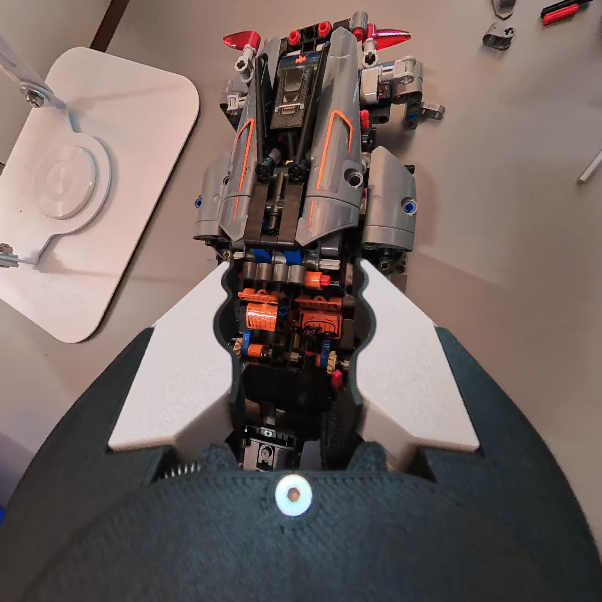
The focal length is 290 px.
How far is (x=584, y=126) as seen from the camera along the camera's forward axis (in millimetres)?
158

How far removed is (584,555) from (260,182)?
0.142m

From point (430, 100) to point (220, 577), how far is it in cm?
23.1

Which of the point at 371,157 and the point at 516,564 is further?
the point at 371,157

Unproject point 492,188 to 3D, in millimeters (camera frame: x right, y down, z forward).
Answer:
(109, -65, 167)

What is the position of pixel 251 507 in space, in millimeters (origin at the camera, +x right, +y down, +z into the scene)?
(-8, 33, 49)

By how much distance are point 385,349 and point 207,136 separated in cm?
21.2

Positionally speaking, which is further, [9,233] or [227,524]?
[9,233]

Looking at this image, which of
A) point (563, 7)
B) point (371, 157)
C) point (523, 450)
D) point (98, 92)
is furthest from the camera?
point (98, 92)

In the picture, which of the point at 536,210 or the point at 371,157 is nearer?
the point at 371,157

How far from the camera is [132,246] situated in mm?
219

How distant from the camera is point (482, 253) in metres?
0.166

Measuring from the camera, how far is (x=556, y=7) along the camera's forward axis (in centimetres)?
16.0

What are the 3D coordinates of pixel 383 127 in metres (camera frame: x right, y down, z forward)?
(0.053, -0.111, 0.184)

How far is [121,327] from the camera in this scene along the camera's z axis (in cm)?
21.9

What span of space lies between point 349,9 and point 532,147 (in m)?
0.152

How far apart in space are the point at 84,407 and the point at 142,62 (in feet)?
0.952

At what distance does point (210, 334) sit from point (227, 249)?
0.243 ft

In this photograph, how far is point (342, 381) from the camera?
0.142 meters

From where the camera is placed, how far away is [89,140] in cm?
23.1

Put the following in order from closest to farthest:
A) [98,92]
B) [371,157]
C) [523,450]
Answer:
[523,450]
[371,157]
[98,92]

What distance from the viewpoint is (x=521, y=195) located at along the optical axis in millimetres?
163

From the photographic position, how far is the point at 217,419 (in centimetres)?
6.9
